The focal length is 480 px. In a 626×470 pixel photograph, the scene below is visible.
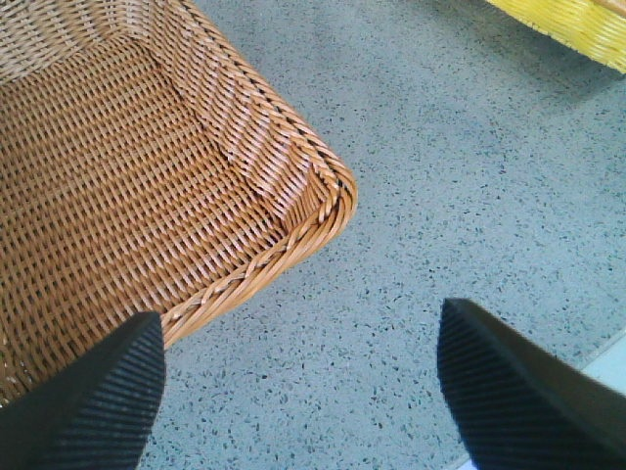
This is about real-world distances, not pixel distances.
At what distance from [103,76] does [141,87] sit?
1.40 inches

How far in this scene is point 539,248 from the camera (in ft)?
0.979

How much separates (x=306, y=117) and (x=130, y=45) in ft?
0.557

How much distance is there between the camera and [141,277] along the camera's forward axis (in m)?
0.293

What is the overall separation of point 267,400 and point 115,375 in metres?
0.192

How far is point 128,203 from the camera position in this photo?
1.071ft

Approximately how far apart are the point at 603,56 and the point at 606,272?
17.2 cm

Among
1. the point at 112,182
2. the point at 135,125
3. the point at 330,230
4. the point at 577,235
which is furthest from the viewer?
the point at 135,125

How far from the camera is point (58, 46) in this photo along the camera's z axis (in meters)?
0.407

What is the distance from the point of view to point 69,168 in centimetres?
34.5

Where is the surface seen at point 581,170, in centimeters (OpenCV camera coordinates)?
(17.9, -2.8, 32.4)

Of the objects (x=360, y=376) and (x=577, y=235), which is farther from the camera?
(x=577, y=235)

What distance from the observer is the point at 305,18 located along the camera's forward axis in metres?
0.446

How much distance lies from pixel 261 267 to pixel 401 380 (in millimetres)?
102

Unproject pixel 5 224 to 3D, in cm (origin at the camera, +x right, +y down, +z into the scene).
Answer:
(-20.4, 0.8, 32.0)

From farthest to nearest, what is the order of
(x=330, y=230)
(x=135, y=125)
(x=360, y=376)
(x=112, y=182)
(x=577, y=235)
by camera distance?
(x=135, y=125), (x=112, y=182), (x=577, y=235), (x=360, y=376), (x=330, y=230)

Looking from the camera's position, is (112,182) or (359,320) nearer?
(359,320)

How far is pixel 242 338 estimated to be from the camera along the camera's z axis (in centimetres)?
28.1

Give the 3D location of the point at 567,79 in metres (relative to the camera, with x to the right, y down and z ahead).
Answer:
(0.195, -0.102, 0.371)

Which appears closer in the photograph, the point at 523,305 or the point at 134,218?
the point at 523,305

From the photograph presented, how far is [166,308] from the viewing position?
0.923ft

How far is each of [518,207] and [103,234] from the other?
271 millimetres

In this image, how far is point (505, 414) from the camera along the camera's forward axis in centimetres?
8.3
